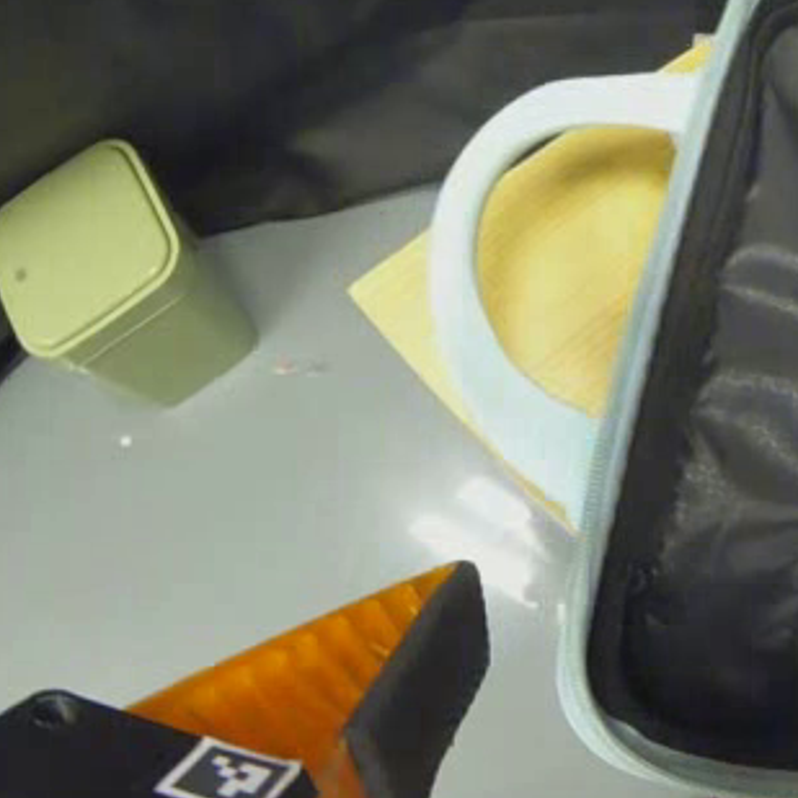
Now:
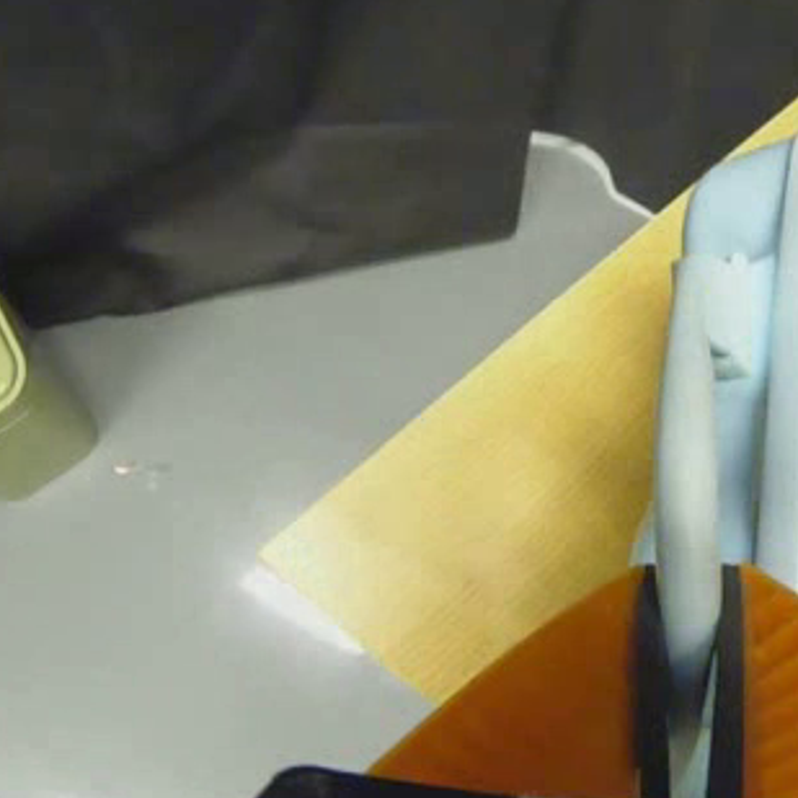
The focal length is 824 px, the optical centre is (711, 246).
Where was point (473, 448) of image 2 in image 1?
[612, 184]
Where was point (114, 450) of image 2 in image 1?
[273, 351]
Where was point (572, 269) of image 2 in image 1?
hidden
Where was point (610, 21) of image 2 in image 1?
out of view
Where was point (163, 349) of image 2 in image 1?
[328, 249]
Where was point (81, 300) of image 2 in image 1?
[247, 206]
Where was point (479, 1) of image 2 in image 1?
out of view
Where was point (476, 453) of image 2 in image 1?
[614, 190]
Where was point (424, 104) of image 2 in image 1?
out of view
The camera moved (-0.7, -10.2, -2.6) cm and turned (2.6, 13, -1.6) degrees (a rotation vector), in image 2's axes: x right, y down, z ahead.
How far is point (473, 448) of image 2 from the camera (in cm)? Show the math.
Match in image 1: (612, 184)
Lens distortion: too large to triangulate
Estimated depth ≈ 30.0 cm
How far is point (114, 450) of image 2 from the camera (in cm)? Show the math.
Match in image 1: (273, 351)
Lens distortion: too large to triangulate
Estimated depth ≈ 72.9 cm
